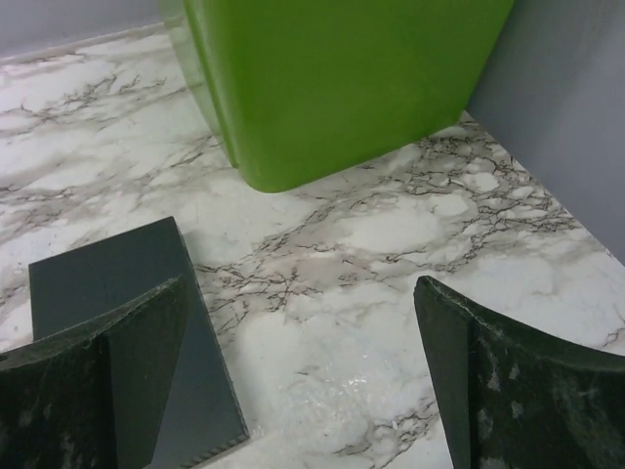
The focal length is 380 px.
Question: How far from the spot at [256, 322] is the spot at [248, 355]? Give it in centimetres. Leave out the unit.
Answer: 2

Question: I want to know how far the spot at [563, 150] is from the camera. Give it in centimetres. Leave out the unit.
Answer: 34

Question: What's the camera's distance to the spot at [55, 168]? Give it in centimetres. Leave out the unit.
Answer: 34

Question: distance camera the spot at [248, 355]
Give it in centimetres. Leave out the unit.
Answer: 25

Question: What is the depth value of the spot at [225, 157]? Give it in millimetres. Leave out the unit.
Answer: 346

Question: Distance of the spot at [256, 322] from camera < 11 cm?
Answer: No.

